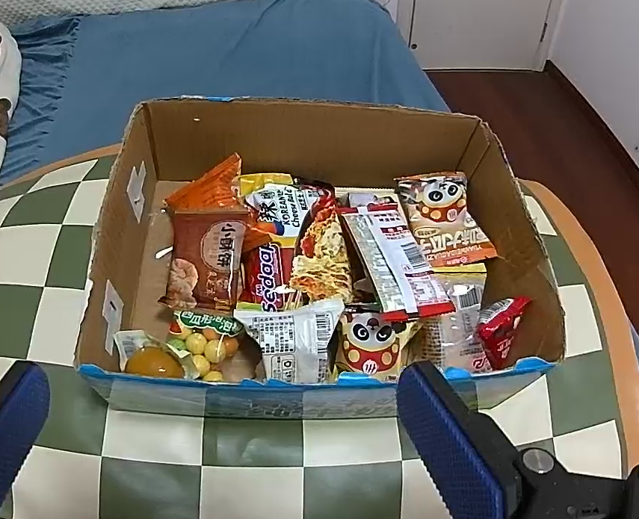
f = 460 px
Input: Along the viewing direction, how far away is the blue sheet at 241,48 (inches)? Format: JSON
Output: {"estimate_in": 48.3}
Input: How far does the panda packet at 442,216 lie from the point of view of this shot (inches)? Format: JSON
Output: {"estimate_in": 16.5}
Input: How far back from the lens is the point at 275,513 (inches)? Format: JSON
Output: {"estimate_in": 12.4}
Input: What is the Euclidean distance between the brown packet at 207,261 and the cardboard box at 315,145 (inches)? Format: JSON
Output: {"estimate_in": 6.2}
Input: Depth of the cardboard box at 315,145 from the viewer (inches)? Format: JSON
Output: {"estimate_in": 16.8}
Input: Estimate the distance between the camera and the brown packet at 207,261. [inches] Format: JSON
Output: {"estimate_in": 13.9}
